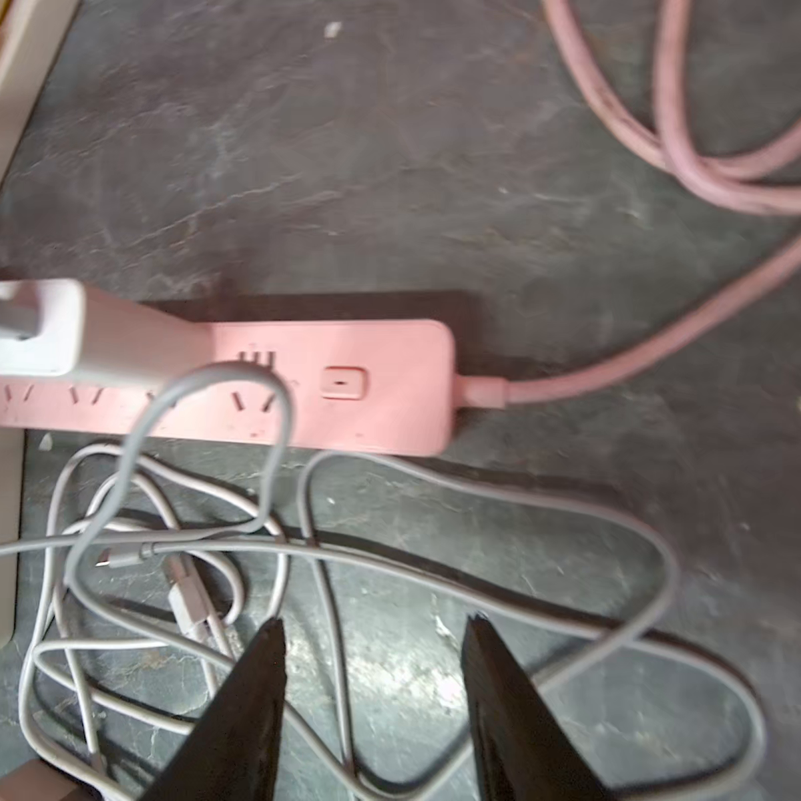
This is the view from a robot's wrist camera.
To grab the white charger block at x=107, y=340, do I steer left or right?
That's left.
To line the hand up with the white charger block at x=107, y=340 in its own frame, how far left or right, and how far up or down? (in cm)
Move the gripper 7.7 centimetres left and 4.2 centimetres up.
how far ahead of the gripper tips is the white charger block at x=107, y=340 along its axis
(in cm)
6.0 centimetres or so.
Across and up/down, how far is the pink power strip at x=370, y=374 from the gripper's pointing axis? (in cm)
The alignment correction needed for the pink power strip at x=370, y=374 in the gripper frame is 0.1 centimetres left and 2.2 centimetres up.
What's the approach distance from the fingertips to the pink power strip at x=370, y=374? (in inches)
3.2 inches.
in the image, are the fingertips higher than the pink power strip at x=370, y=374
No.
